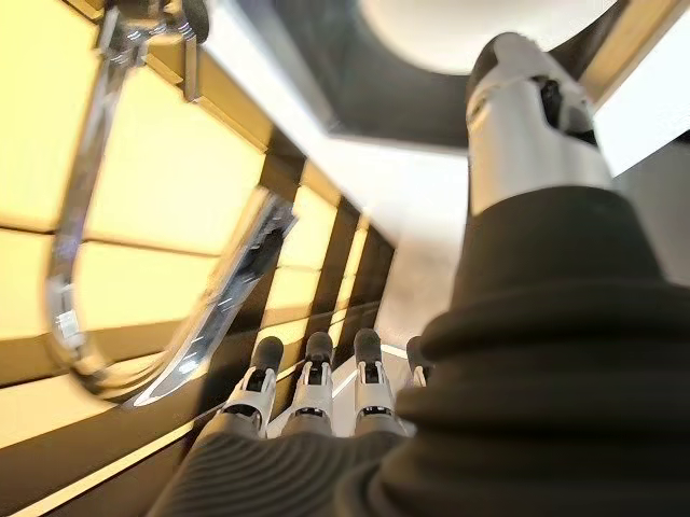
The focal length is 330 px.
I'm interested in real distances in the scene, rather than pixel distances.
- distance point (253, 275) to point (209, 310): 0.04 m
- sensor-to-point (253, 275) distance: 0.22 m
- lens-to-point (239, 288) distance: 0.22 m
- distance camera to point (209, 310): 0.21 m
- point (229, 299) to point (239, 288) dist: 0.01 m
